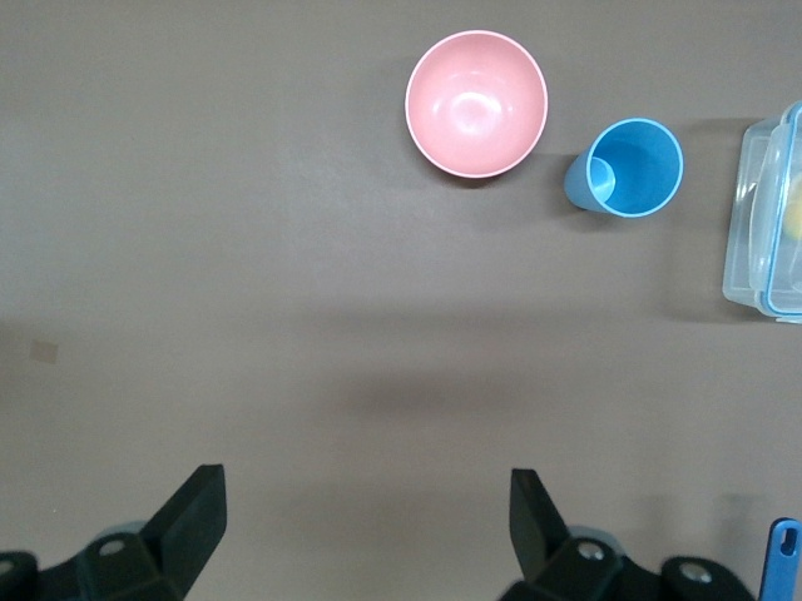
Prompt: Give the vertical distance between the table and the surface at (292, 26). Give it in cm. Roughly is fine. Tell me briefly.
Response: Its height is 0 centimetres.

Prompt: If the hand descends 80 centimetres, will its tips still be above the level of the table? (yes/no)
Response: No.

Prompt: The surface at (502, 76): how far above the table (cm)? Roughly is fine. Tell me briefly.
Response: It's 3 centimetres up.

